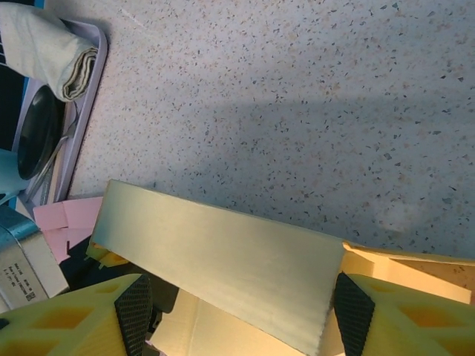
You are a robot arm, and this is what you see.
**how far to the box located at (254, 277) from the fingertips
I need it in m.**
About 0.019 m

